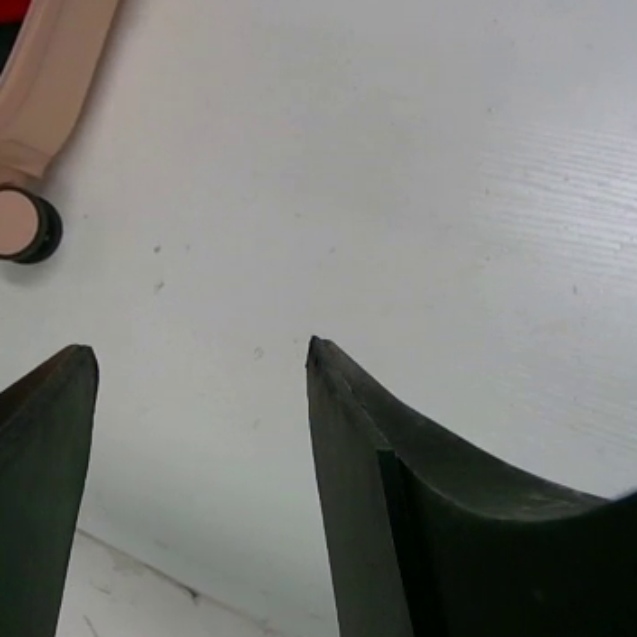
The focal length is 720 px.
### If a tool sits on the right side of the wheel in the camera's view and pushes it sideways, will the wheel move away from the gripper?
yes

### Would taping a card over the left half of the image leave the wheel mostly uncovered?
no

